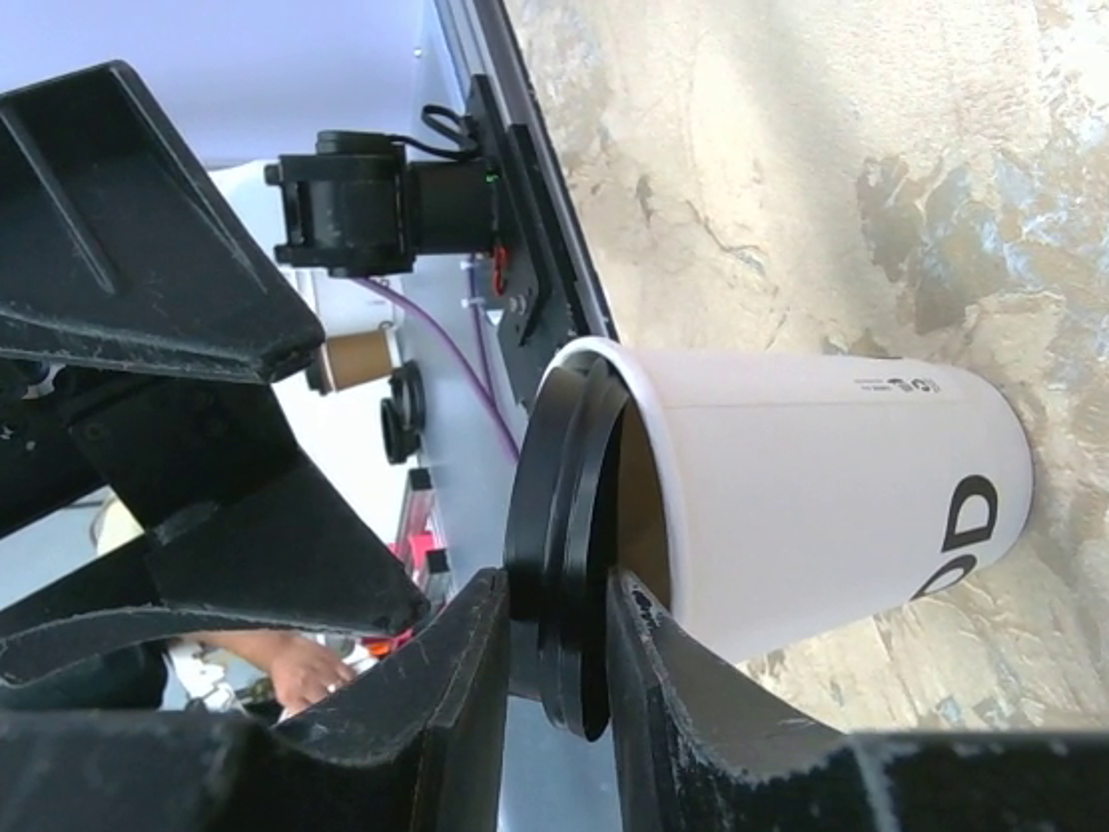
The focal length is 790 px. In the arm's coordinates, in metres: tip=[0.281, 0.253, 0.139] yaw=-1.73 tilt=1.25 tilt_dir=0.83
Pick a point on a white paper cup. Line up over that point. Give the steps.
White paper cup: pixel (810, 499)
Where the gripper would land: (931, 521)
Offset right in the image ≈ 0.007 m (measured parallel to the ground, though from here the point appears left of the landing spot)
Offset up in the image ≈ 0.012 m
Image right, in the arm's axes = (cos(yaw), sin(yaw)) = (cos(-1.73), sin(-1.73)) = (-0.159, -0.987)
Image up, in the arm's axes = (-sin(yaw), cos(yaw)) = (0.987, -0.159)
Move = offset right × image right + offset up × image up = 0.007 × (-0.159, -0.987) + 0.012 × (0.987, -0.159) = (0.011, -0.009) m
Target = tip + move = (0.281, 0.253) + (0.011, -0.009) = (0.292, 0.244) m
Distance to move = √(0.011² + (-0.009)²) = 0.014 m
Lined up to begin with (within 0.02 m)? 0.014 < 0.02, so yes
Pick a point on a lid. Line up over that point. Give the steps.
Lid: pixel (555, 479)
Where the gripper would land: (931, 521)
Offset right in the image ≈ -0.001 m
Offset up in the image ≈ 0.020 m
Image right, in the arm's axes = (cos(yaw), sin(yaw)) = (cos(-1.73), sin(-1.73)) = (-0.159, -0.987)
Image up, in the arm's axes = (-sin(yaw), cos(yaw)) = (0.987, -0.159)
Move = offset right × image right + offset up × image up = -0.001 × (-0.159, -0.987) + 0.020 × (0.987, -0.159) = (0.020, -0.002) m
Target = tip + move = (0.281, 0.253) + (0.020, -0.002) = (0.301, 0.251) m
Distance to move = √(0.020² + (-0.002)²) = 0.02010 m
Lined up to begin with (within 0.02 m)? 0.02010 ≥ 0.02, so no
